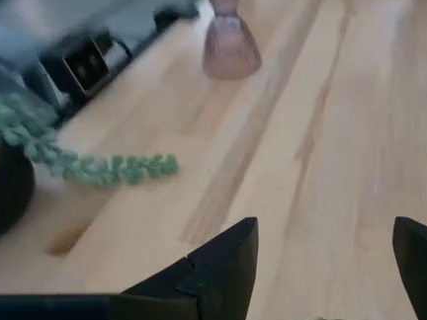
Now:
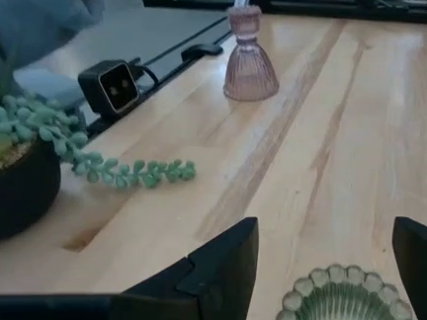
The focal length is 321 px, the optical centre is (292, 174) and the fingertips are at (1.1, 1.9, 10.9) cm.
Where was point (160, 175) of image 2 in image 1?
[141, 170]
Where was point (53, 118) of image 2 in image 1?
[18, 118]
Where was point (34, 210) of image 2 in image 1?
[10, 215]
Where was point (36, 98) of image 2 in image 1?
out of view
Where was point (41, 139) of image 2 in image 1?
[7, 144]
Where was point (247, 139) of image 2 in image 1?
[230, 126]
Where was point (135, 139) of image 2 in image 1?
[110, 127]
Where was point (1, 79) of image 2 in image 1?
out of view
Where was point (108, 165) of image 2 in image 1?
[84, 163]
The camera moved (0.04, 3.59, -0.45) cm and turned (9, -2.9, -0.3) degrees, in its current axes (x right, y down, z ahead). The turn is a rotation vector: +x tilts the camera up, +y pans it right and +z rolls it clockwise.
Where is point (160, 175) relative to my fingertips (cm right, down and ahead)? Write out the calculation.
In image 1: (141, 170)
Lens distortion: small
Without the rotation = (141, 170) rotated by (-9, 2.9, 0.3) degrees = (159, 220)
Parallax in y = 220 - 175 = 45 px
Pixels from centre = 220 - 174 = 46 px
Depth = (focal length · move down - pixels from centre · move ahead) / parallax = (321 · 3.59 - 46 · (-0.45)) / 45 = (1152.39 - (-20.7)) / 45 = 1173.09 / 45 = 26.1 cm
Right of the camera = (x - centre x) · depth / focal length = (160 - 292) · 26.1 / 321 = -10.7 cm
Down from the camera = (y - centre y) · depth / focal length = (175 - 174) · 26.1 / 321 = 0.1 cm
Offset = (right, down, depth) - fingertips = (-10.7, 0.1, 26.1) - (1.1, 1.9, 10.9) = (-11.8, -1.8, 15.2) cm
Between the fingers? no
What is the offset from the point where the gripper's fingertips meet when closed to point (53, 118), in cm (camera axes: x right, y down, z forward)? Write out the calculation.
In image 1: (18, 118)
Lens distortion: small
Without the rotation = (18, 118) rotated by (-9, 2.9, 0.3) degrees = (49, 169)
Parallax in y = 169 - 118 = 51 px
Pixels from centre = 169 - 174 = -5 px
Depth = (focal length · move down - pixels from centre · move ahead) / parallax = (321 · 3.59 - (-5) · (-0.45)) / 51 = (1152.39 - 2.25) / 51 = 1150.14 / 51 = 22.6 cm
Right of the camera ≈ -17.1 cm
Down from the camera ≈ -4.0 cm
Offset = (right, down, depth) - fingertips = (-17.1, -4.0, 22.6) - (1.1, 1.9, 10.9) = (-18.2, -5.9, 11.7) cm
Between the fingers? no
